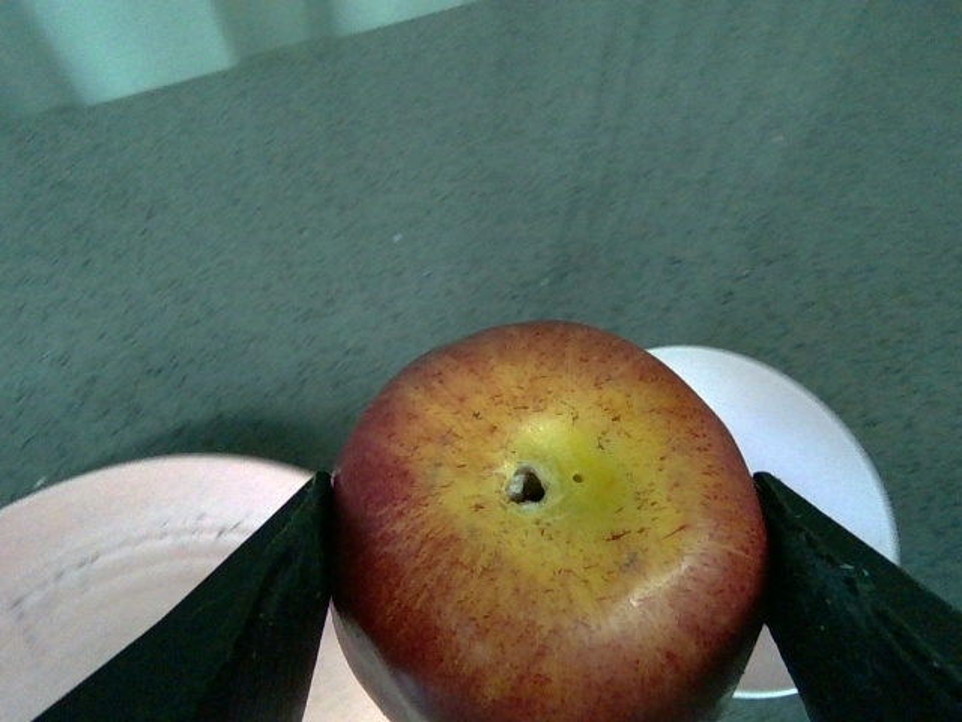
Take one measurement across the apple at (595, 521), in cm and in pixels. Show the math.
Real span ~ 6.3 cm
Edges: (337, 521), (762, 521)
Span in the image = 762 - 337 = 425 px
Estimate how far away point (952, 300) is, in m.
0.318
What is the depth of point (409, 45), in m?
0.424
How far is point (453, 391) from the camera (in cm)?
9.3
